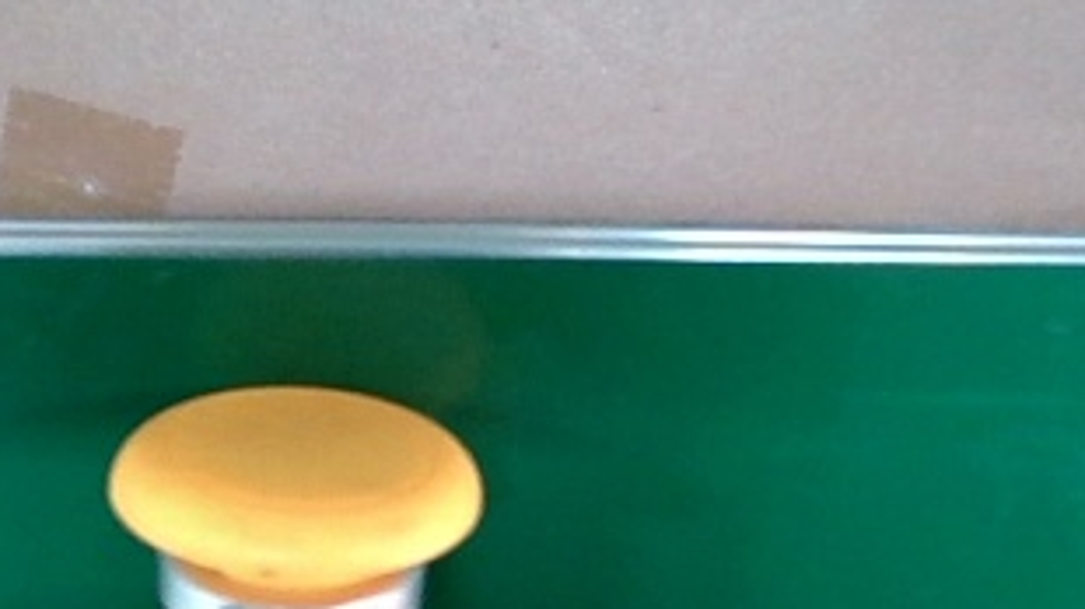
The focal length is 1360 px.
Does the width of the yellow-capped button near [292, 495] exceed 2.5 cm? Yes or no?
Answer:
Yes.
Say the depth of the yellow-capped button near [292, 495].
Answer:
Roughly 14 cm.
